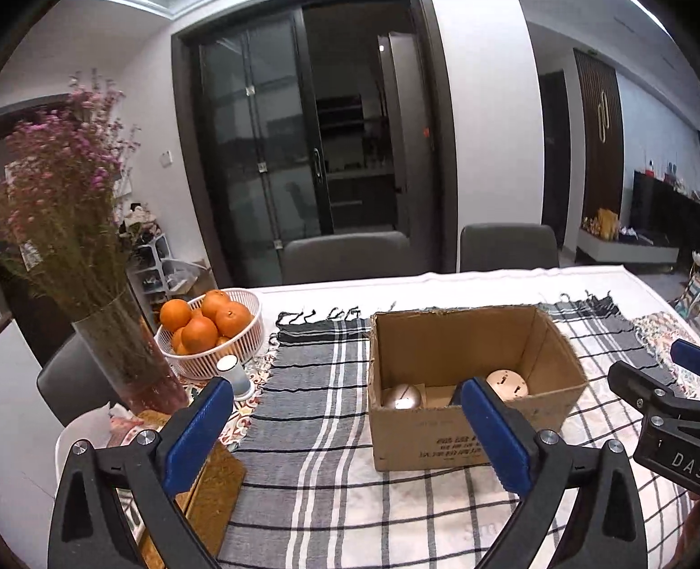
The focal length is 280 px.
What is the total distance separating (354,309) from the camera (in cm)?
63.9

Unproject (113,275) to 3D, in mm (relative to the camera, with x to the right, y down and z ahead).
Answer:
(-328, -18, 282)

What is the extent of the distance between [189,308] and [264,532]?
0.49 m

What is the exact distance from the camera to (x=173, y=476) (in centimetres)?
5.6

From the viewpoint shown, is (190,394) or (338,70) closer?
(190,394)

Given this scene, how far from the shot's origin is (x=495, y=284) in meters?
0.66

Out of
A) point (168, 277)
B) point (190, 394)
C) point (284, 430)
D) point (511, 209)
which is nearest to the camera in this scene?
point (284, 430)

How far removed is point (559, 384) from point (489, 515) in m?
0.18

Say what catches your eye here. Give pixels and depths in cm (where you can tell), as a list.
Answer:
- brown mat [210, 490]: 21.8 cm
- open cardboard box [468, 434]
- small white cylinder [235, 377]: 40.8 cm
- round beige gadget [507, 383]: 32.8 cm

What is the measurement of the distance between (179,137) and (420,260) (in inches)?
70.57

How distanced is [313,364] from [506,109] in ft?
5.26

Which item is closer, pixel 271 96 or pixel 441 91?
pixel 441 91

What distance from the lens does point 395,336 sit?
35.7 cm

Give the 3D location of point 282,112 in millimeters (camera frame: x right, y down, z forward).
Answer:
(-381, -989, 1338)

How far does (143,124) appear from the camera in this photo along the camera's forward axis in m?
1.22

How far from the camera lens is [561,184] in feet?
7.59

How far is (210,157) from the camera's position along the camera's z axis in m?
1.47

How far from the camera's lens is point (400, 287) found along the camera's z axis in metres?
0.71
